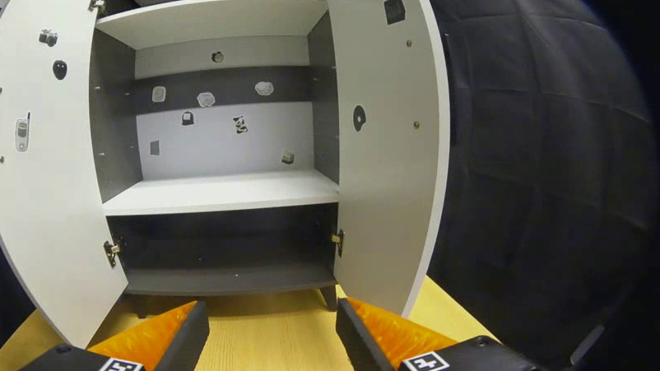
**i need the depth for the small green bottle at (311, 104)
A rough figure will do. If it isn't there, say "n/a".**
n/a

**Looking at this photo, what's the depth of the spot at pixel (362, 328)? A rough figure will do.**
107 mm

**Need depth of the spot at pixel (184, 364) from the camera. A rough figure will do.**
79 mm

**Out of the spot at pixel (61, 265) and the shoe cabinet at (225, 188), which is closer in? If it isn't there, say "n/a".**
the spot at pixel (61, 265)

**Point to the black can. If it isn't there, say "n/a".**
n/a

